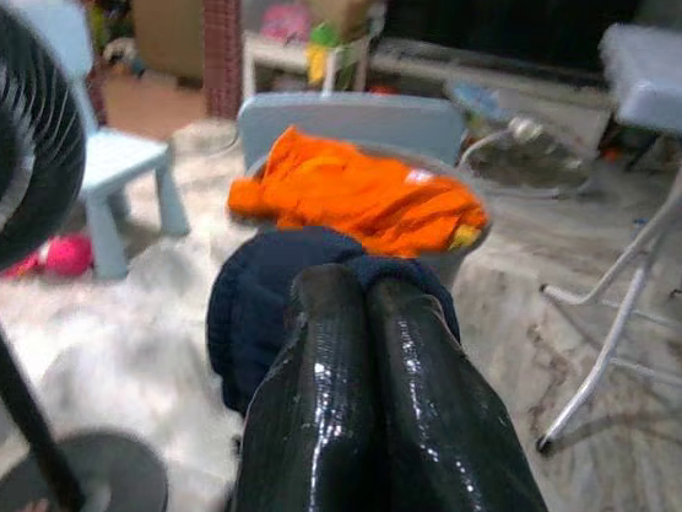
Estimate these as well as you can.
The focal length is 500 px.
whether point column 651, row 359 is farther from the viewer than point column 155, row 463
Reply YES or NO.
YES
whether point column 368, row 155 is farther from the viewer than point column 609, row 486
Reply YES or NO.
NO
whether point column 70, row 360 is farther from the viewer than point column 428, row 258
Reply YES or NO.
YES
